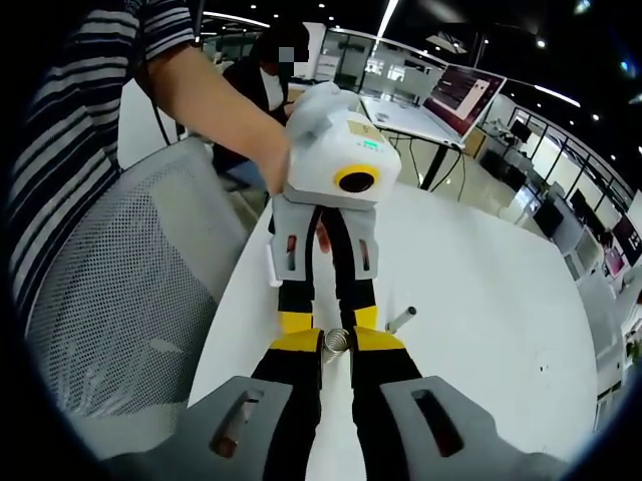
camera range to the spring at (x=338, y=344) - 11.5 cm.
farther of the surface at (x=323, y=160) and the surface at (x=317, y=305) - The surface at (x=317, y=305).
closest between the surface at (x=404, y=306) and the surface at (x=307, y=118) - The surface at (x=307, y=118).
